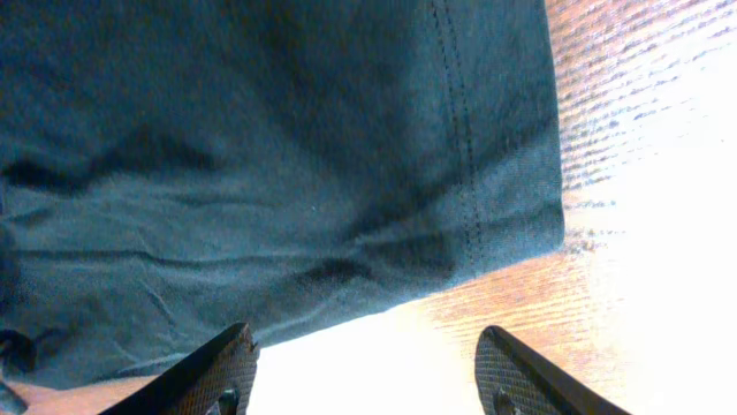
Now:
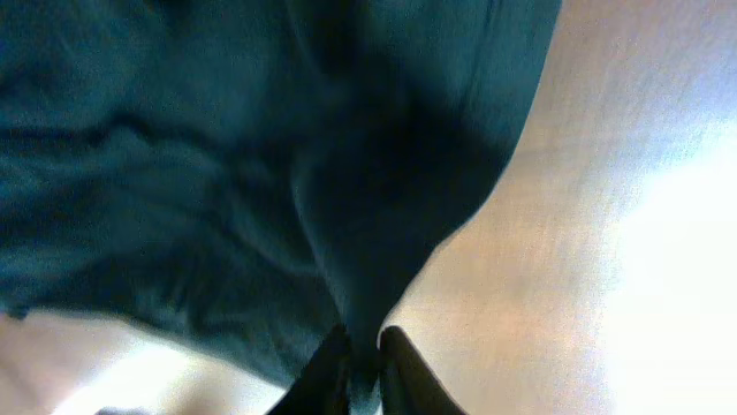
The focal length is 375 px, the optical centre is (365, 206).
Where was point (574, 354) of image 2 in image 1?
out of view
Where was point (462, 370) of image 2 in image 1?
out of view
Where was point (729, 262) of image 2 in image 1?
[630, 351]
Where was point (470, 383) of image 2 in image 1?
out of view
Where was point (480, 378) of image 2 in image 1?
out of view
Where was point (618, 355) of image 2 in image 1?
out of view
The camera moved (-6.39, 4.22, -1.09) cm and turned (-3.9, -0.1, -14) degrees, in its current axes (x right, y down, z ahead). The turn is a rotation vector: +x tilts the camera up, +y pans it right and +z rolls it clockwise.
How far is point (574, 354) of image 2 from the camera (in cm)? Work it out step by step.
Same point in image 1: out of view, so can't triangulate
Estimated depth: about 19.9 cm
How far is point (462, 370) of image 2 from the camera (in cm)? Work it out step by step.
Same point in image 1: out of view, so can't triangulate
Estimated depth: about 24.1 cm
